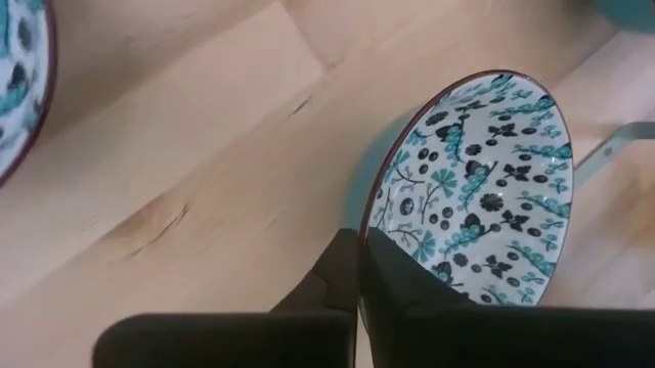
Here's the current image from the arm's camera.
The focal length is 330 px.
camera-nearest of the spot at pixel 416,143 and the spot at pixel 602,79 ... spot at pixel 416,143
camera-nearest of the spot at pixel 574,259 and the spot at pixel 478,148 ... spot at pixel 478,148
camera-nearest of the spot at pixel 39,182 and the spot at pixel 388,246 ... spot at pixel 388,246
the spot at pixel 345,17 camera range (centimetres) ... 16.4
